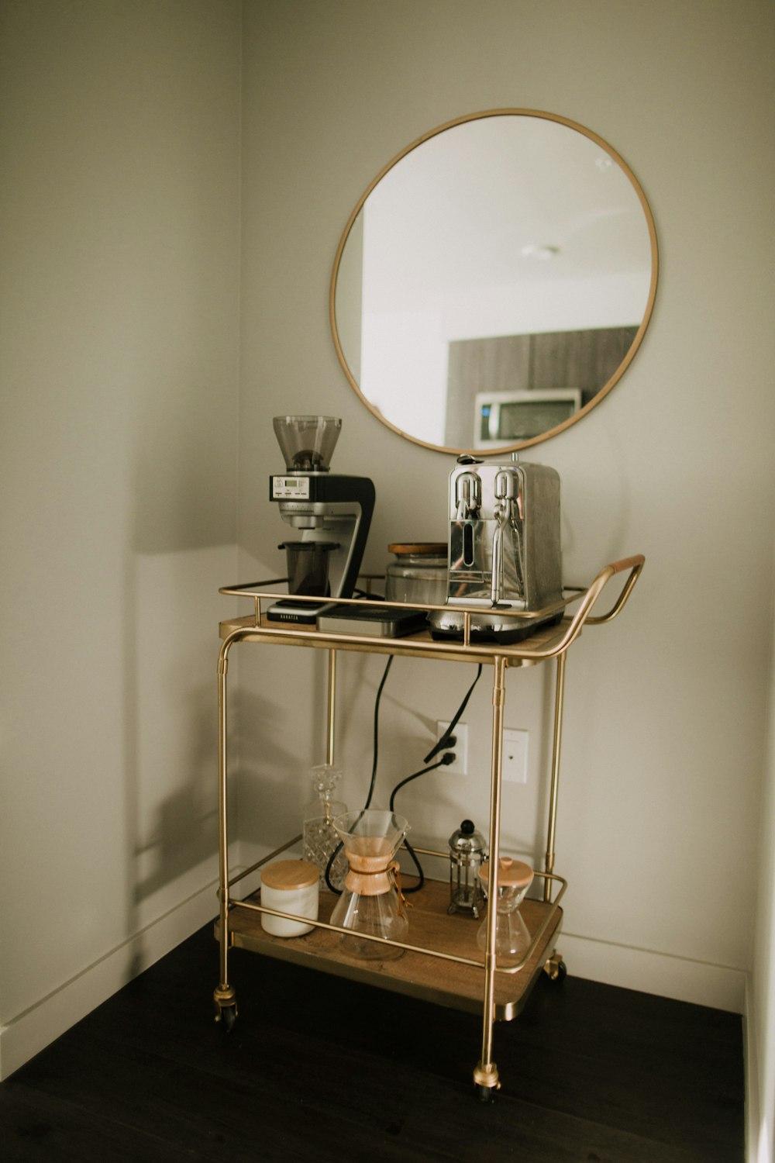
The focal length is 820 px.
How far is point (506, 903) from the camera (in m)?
1.364
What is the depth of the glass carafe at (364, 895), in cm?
137.7
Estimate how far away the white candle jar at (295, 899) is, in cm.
144.5
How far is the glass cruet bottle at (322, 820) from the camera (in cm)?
162.5
